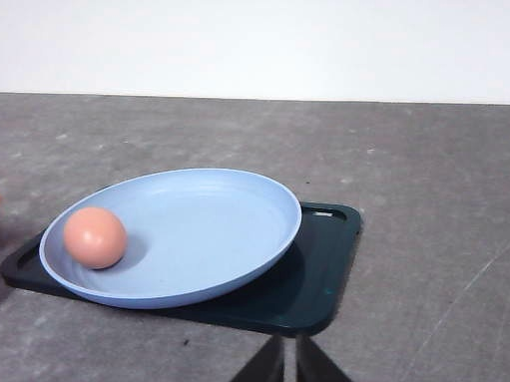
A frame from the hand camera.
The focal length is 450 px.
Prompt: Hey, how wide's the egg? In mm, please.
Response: 49

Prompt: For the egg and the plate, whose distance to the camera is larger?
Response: plate

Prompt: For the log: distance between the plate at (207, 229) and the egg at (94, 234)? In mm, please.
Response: 92

